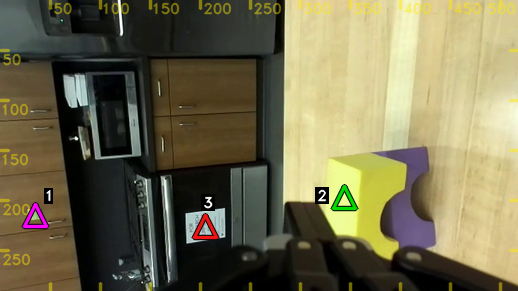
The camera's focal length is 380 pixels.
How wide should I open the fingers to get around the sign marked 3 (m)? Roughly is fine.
0.3 m
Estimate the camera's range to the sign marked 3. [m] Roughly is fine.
Around 2.7 m.
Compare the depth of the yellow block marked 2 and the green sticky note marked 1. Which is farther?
The green sticky note, I'd say.
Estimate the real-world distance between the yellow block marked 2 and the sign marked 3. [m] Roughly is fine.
About 2.4 m, straight-line.
